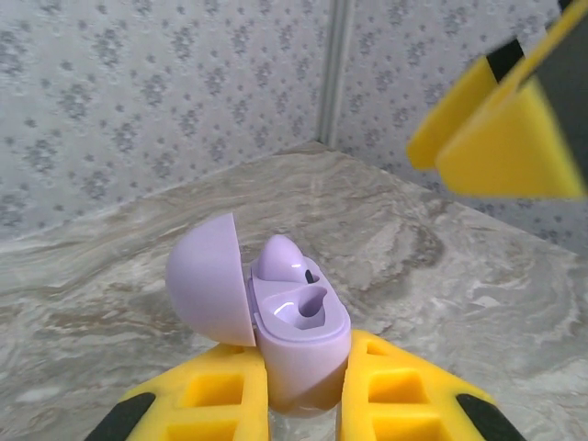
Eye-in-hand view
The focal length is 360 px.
How far away does the surface at x=464, y=424 sit from the point where this was shot? I need it in millimetres. Number only.

54

Next, the distance between the open lavender charging case seen at x=299, y=322 and the surface at x=464, y=424. I need it in millimetres. Number only.

39

Range to the surface at x=189, y=196? I need it in millimetres. Number only.

623

Along the viewing direction, how far away is the open lavender charging case seen at x=299, y=322? I need it in millimetres. Number only.

83

At what distance from the camera does the surface at x=120, y=59 appear? I need it in millimetres. Number only.

509

